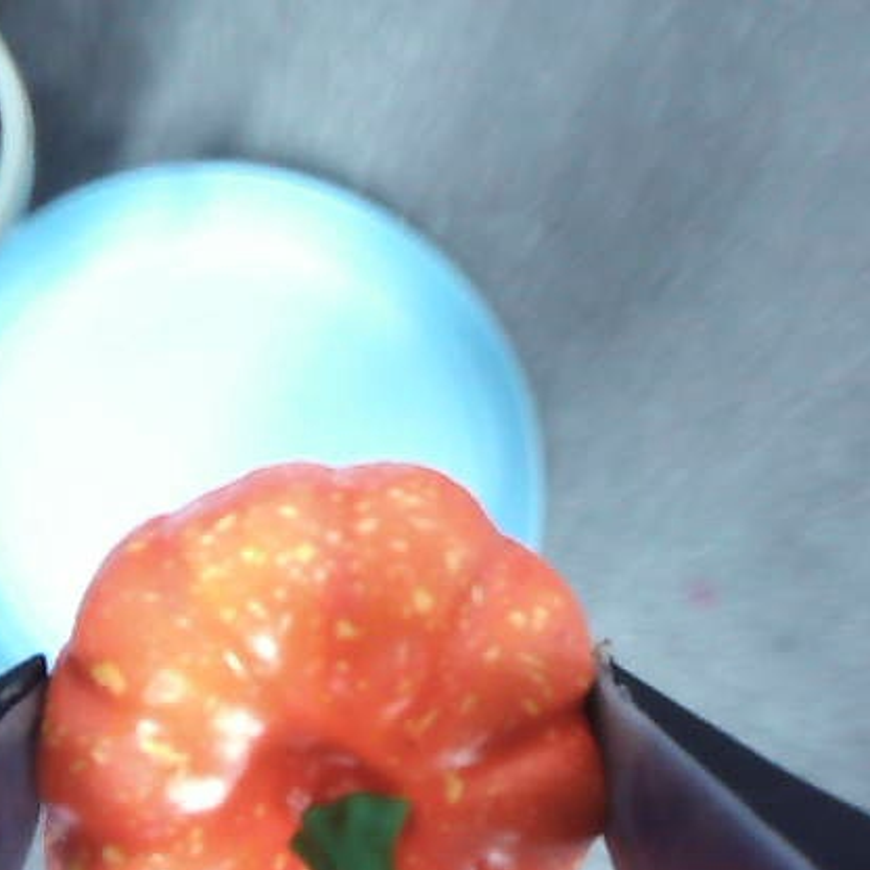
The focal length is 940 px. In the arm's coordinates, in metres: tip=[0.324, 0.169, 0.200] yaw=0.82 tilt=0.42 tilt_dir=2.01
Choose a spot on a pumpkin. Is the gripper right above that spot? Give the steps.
Pumpkin: at (323, 722)
Going straight down, the gripper lands at: (319, 681)
Offset right in the picture ~ -0.005 m
Offset up in the picture ~ 0.001 m
Picture right, in the arm's axes = (cos(yaw), sin(yaw)) = (cos(0.82), sin(0.82)) = (0.682, 0.731)
Picture up, in the arm's axes = (-sin(yaw), cos(yaw)) = (-0.731, 0.682)
Move = offset right * picture right + offset up * picture up = -0.005 * (0.682, 0.731) + 0.001 * (-0.731, 0.682) = (-0.004, -0.003) m
Target = tip + move = (0.324, 0.169) + (-0.004, -0.003) = (0.320, 0.166) m
Length of the move = sqrt((-0.004)**2 + (-0.003)**2) = 0.005 m
Lined up (within 0.02 m)? 0.005 < 0.02, so yes
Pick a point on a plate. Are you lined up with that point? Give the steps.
Plate: at (218, 398)
Going straight down, the gripper lands at: (319, 681)
Offset right in the picture ~ -0.004 m
Offset up in the picture ~ 0.062 m
Picture right, in the arm's axes = (cos(yaw), sin(yaw)) = (cos(0.82), sin(0.82)) = (0.682, 0.731)
Picture up, in the arm's axes = (-sin(yaw), cos(yaw)) = (-0.731, 0.682)
Move = offset right * picture right + offset up * picture up = -0.004 * (0.682, 0.731) + 0.062 * (-0.731, 0.682) = (-0.048, 0.039) m
Target = tip + move = (0.324, 0.169) + (-0.048, 0.039) = (0.276, 0.208) m
Length of the move = sqrt((-0.048)**2 + 0.039**2) = 0.062 m
Lined up (within 0.02 m)? 0.062 >= 0.02, so no
